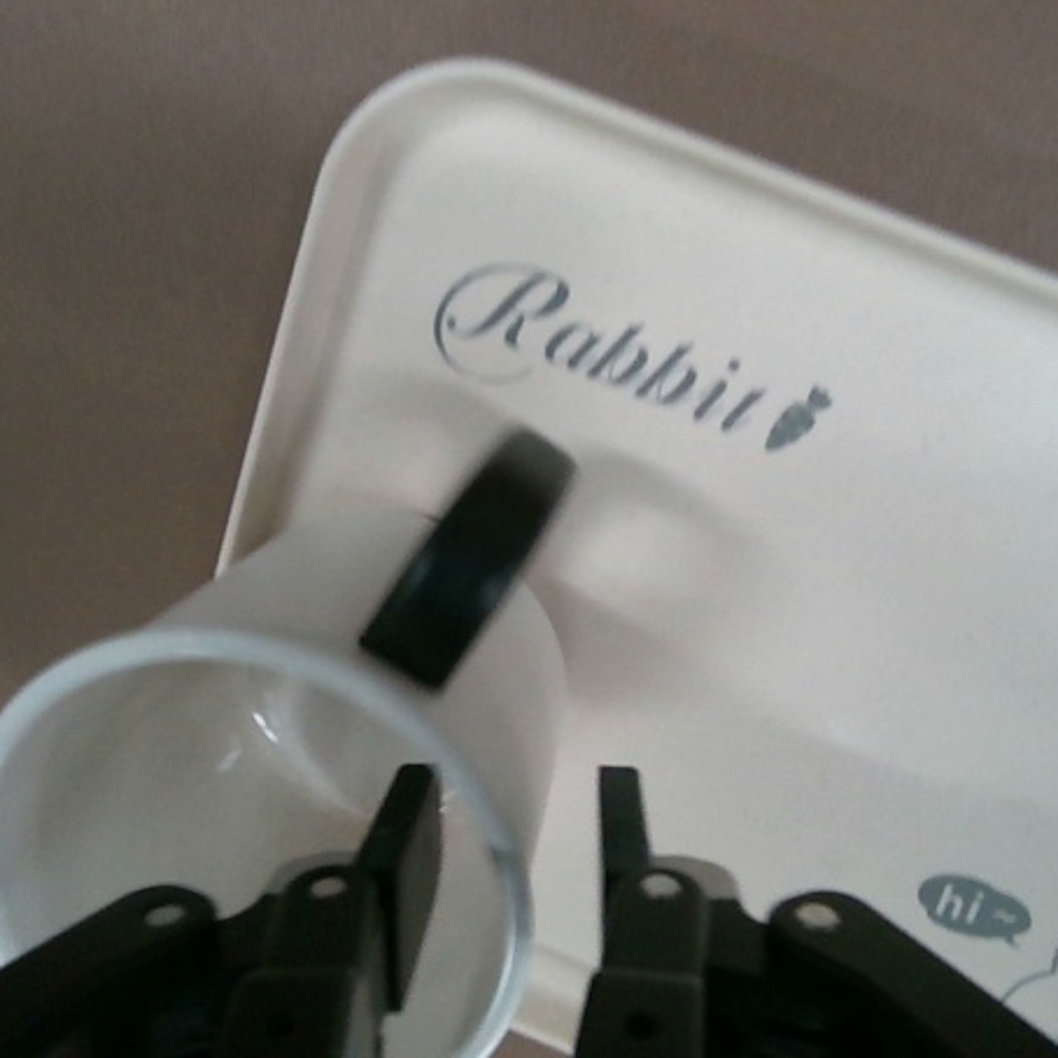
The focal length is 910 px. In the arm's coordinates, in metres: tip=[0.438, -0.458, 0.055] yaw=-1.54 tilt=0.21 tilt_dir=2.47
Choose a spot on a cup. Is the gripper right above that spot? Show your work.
Cup: pixel (287, 711)
Where the gripper would land: (514, 850)
Gap right in the image ≈ -0.066 m
Gap up in the image ≈ 0.000 m
Image right, in the arm's axes = (cos(yaw), sin(yaw)) = (cos(-1.54), sin(-1.54)) = (0.031, -1.000)
Image up, in the arm's axes = (-sin(yaw), cos(yaw)) = (1.000, 0.031)
Move = gap right · image right + gap up · image up = -0.066 · (0.031, -1.000) + 0.000 · (1.000, 0.031) = (-0.002, 0.066) m
Goal = tip + move = (0.438, -0.458) + (-0.002, 0.066) = (0.436, -0.392) m
Distance to move = √((-0.002)² + 0.066²) = 0.066 m
Lined up (within 0.02 m)? 0.066 ≥ 0.02, so no
